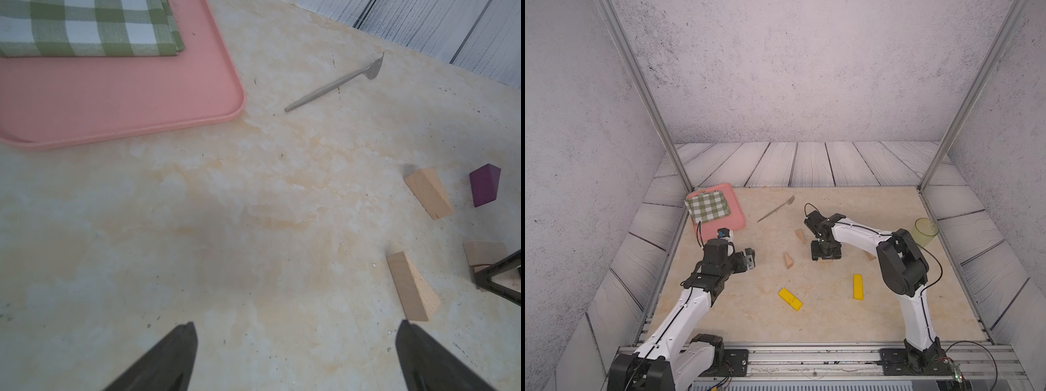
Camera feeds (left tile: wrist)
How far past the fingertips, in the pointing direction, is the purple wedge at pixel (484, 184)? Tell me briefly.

About 9.2 inches, forward only.

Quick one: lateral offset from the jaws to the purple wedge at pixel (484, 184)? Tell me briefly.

11.3 inches to the right.

